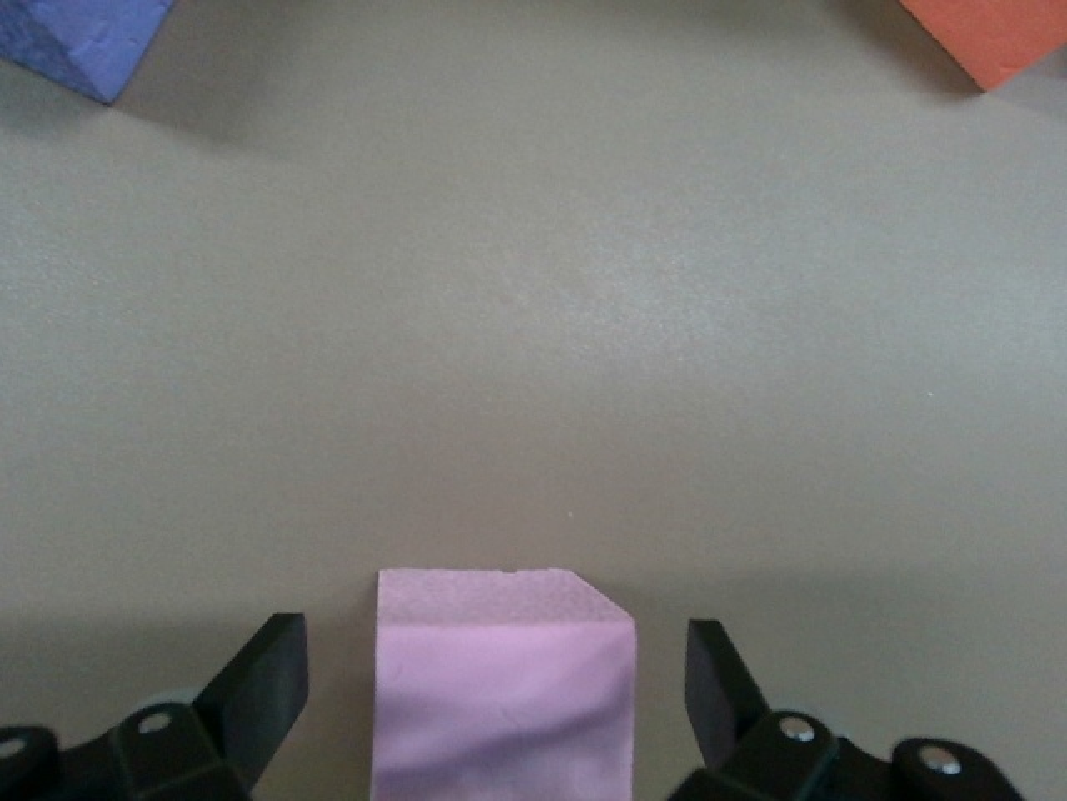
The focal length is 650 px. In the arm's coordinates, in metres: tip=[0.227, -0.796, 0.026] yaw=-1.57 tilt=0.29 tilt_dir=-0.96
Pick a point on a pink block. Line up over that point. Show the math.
Pink block: pixel (502, 685)
Spot straight below the gripper: (497, 652)
Gap right in the picture ~ -0.005 m
Gap up in the picture ~ 0.003 m
Picture right, in the arm's axes = (cos(yaw), sin(yaw)) = (cos(-1.57), sin(-1.57)) = (0.001, -1.000)
Picture up, in the arm's axes = (-sin(yaw), cos(yaw)) = (1.000, 0.001)
Move = gap right * picture right + gap up * picture up = -0.005 * (0.001, -1.000) + 0.003 * (1.000, 0.001) = (0.003, 0.005) m
New position = tip + move = (0.227, -0.796) + (0.003, 0.005) = (0.230, -0.791) m
Length of the move = sqrt(0.003**2 + 0.005**2) = 0.006 m
Already lined up (within 0.02 m)? 0.006 < 0.02, so yes
